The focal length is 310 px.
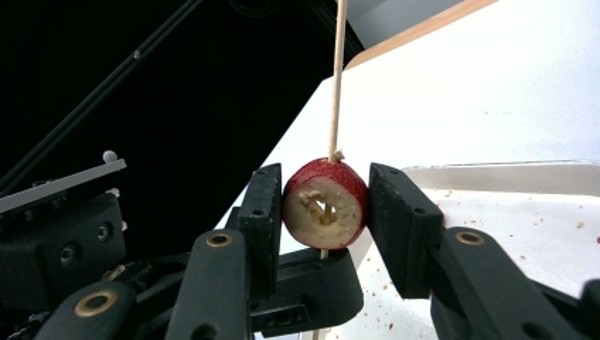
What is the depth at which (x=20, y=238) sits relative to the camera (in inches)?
4.17

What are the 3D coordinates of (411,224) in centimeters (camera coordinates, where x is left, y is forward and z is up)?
(-2.6, 7.2, -1.3)

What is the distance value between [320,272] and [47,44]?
4.306 feet

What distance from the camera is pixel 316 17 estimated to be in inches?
53.80

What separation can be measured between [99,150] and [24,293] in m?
1.19

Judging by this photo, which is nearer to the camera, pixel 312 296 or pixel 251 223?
pixel 251 223

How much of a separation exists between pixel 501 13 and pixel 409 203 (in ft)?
1.09

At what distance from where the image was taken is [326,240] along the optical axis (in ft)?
0.28

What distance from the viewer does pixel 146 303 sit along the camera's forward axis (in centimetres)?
6.3

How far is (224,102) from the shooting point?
4.321 feet

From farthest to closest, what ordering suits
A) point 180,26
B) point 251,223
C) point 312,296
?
point 180,26 > point 312,296 > point 251,223

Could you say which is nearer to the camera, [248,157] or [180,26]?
[180,26]

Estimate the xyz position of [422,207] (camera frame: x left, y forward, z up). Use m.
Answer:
(-0.029, 0.073, -0.009)

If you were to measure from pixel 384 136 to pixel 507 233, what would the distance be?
0.564 feet

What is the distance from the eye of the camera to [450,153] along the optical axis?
231mm

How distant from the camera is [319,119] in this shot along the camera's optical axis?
1.606 feet

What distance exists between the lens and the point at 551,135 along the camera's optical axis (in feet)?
0.59
